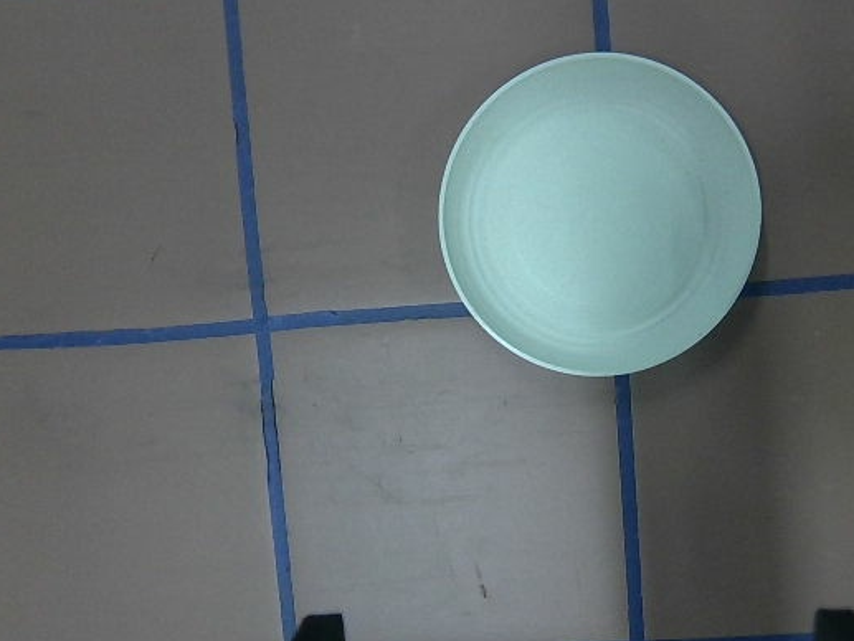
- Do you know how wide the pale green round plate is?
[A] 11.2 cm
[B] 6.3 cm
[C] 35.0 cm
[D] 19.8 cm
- [D]
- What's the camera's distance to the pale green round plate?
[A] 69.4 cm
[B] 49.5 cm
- [B]
